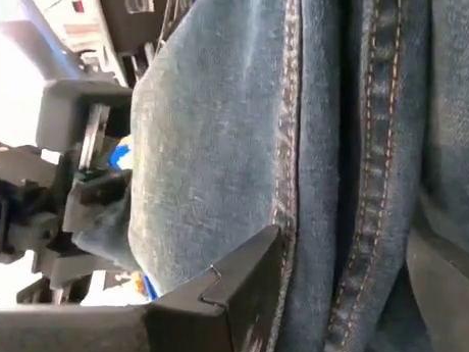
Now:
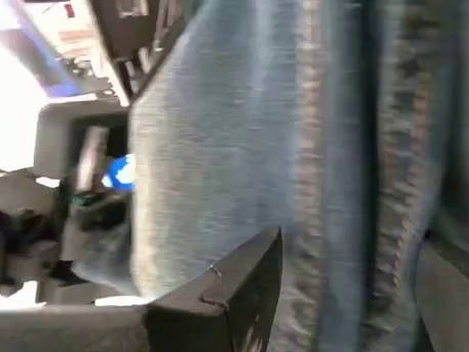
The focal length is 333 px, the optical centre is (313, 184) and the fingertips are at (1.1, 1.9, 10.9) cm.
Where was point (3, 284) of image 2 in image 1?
[4, 251]
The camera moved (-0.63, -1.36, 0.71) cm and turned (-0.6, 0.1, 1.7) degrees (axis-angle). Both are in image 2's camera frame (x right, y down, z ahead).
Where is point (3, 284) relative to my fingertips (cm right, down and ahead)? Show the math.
Same point in image 1: (4, 251)
Lens distortion: small
Without the rotation = (4, 251) rotated by (0.6, -0.1, -1.7) degrees = (6, 257)
Disparity in y = 257 − 284 = -27 px
Pixels from centre = 257 − 184 = 73 px
Depth = (focal length × move down − pixels from centre × move ahead) ÷ disparity = (333 × (-1.36) − 73 × 0.71) ÷ (-27) = (-452.88 − 51.83) ÷ (-27) = -504.71 ÷ (-27) = 18.7 cm
Right of the camera ≈ -17.7 cm
Down from the camera ≈ 5.7 cm
From the fingertips = (right, down, depth) − fingertips = (-17.7, 5.7, 18.7) − (1.1, 1.9, 10.9) = (-18.8, 3.8, 7.8) cm
Between the fingers? no
